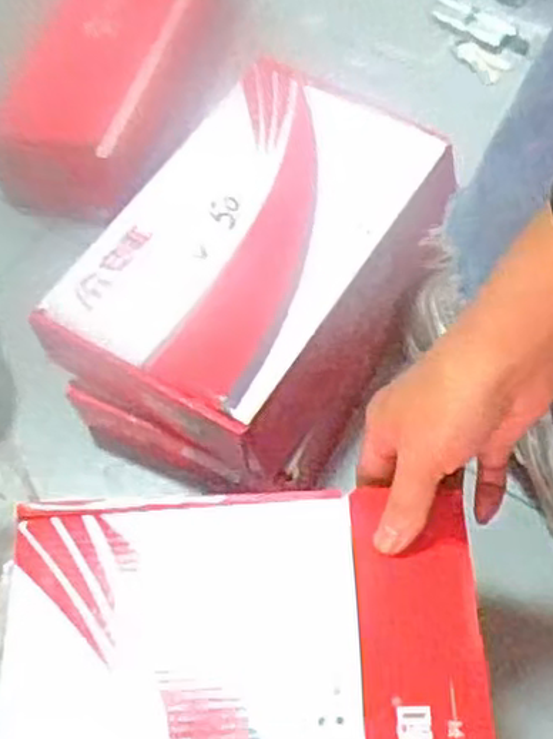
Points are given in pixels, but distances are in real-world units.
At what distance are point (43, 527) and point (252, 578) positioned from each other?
9.9 centimetres

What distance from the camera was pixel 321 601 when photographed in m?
0.41

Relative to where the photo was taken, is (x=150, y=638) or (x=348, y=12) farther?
(x=348, y=12)

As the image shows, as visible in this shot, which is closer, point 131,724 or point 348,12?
point 131,724

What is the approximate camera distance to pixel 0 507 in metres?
0.58

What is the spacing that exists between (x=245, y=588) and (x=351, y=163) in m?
0.30

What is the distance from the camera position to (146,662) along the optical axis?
0.40m

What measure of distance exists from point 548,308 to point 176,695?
218mm

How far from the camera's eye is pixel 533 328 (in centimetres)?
33.6

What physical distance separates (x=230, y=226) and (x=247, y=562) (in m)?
0.24

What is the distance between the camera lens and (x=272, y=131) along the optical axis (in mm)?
630

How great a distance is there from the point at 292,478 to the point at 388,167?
206 mm

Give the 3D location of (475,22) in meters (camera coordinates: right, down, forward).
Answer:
(0.172, -0.300, 0.800)

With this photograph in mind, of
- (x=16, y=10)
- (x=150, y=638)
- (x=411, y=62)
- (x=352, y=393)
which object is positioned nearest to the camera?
(x=150, y=638)

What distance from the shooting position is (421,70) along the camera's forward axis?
78.3 centimetres

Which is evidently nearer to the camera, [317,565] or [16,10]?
[317,565]

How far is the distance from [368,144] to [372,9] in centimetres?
25.2

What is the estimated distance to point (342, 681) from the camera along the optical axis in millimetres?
392

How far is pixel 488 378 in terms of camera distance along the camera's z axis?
35.0cm

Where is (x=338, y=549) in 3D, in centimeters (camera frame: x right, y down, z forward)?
(2.8, 8.0, 41.9)

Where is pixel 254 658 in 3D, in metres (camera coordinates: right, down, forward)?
(-0.009, 0.122, 0.399)

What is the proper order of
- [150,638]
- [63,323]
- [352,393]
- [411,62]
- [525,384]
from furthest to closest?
[411,62]
[352,393]
[63,323]
[150,638]
[525,384]

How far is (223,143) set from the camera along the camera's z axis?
2.014 feet
